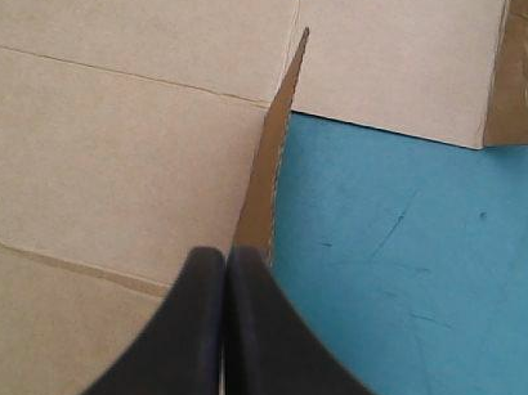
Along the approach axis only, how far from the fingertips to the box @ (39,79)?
Around 0.231 meters forward.
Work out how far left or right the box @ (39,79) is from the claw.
Probably 0.099 meters left.
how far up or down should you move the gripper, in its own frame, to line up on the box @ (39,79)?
You'd move 0.026 meters down.
